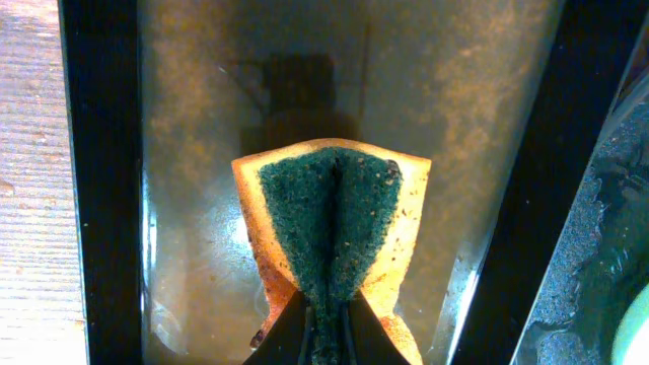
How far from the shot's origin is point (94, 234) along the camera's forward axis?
122 millimetres

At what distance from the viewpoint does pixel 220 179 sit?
152mm

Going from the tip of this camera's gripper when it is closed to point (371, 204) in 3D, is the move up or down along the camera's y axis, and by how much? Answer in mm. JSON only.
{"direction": "up", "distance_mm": 29}

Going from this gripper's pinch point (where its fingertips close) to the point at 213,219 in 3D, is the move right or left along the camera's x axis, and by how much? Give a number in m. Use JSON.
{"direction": "left", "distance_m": 0.054}

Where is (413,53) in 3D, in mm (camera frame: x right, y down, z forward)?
(37, -56, 143)

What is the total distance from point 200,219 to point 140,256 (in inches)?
1.37

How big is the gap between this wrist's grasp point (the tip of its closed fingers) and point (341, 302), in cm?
2.1

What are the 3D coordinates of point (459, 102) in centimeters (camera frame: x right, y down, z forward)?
(6.1, -3.7, 15.1)

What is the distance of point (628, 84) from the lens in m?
0.15

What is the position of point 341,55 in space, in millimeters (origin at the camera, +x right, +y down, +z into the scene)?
(6, -55, 141)

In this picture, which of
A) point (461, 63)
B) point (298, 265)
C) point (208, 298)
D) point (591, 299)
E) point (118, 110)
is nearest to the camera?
point (298, 265)

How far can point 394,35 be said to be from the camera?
0.459 feet

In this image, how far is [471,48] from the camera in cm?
14.4

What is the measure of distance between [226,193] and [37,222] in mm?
91

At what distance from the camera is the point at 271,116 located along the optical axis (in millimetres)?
146

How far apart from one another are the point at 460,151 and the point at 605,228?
0.10m

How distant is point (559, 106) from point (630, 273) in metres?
0.13

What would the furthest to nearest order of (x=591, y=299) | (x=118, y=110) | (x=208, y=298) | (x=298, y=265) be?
(x=591, y=299), (x=208, y=298), (x=118, y=110), (x=298, y=265)

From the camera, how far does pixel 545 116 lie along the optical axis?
146mm

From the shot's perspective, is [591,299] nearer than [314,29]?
No

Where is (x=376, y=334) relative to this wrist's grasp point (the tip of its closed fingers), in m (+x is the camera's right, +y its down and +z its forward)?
(0.011, -0.004, -0.031)

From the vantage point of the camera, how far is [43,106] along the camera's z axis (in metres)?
0.14

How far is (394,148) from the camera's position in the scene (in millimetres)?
155

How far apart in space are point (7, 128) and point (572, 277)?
29.4 centimetres

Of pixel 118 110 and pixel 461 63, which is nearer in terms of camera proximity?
pixel 118 110

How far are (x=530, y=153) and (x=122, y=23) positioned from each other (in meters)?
0.18

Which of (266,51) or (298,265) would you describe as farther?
(266,51)
